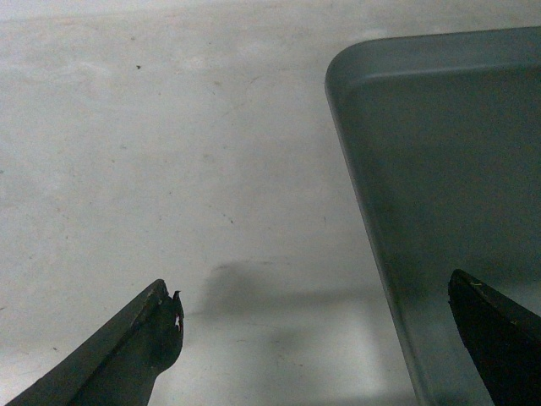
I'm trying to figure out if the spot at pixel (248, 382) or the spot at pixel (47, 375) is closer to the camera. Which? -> the spot at pixel (47, 375)
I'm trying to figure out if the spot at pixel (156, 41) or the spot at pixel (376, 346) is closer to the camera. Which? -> the spot at pixel (376, 346)
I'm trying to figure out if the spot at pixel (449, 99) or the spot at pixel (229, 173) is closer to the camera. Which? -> the spot at pixel (229, 173)
